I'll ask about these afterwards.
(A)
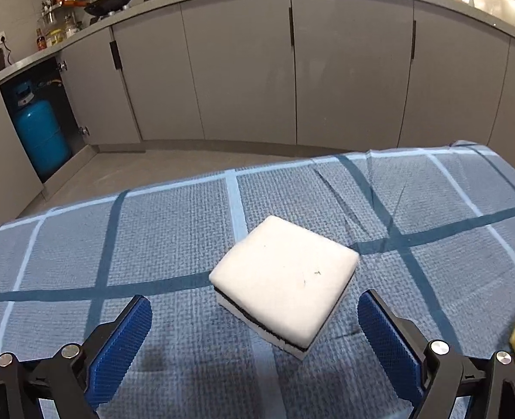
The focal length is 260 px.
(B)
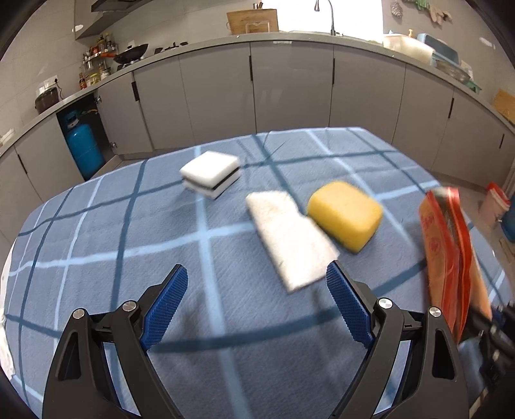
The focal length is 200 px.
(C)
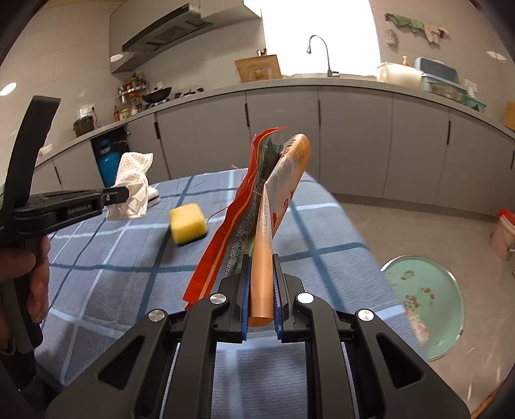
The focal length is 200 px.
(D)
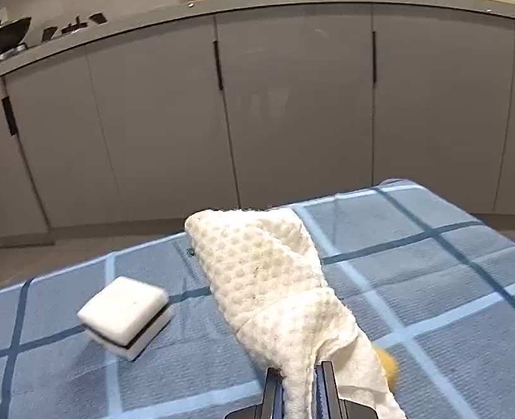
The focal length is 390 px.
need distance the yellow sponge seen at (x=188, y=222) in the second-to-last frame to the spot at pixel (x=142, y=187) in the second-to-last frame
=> 8.8 cm.
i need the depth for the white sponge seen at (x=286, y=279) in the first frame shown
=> 11.5 cm.
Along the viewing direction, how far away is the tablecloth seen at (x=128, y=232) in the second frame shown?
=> 20.5 cm.
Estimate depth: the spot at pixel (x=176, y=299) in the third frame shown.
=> 19.3 cm.
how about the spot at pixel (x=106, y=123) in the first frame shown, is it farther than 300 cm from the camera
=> No.
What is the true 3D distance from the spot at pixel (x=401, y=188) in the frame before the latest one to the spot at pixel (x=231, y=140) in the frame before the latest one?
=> 114.0 cm.
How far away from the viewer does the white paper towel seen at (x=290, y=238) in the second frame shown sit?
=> 16.8 cm.
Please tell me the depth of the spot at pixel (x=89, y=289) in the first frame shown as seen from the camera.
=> 15.3 cm.
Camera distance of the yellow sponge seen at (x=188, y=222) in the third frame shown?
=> 27.2 cm.
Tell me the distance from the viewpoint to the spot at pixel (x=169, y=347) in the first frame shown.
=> 12.3 cm.
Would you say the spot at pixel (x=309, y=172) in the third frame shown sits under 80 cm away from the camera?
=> No.
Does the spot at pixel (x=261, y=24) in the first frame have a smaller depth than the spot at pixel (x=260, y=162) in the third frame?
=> No.
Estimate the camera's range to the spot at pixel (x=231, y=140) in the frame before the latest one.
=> 124.4 cm.
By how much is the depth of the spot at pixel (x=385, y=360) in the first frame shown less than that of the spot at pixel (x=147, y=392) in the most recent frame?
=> 15.6 cm.
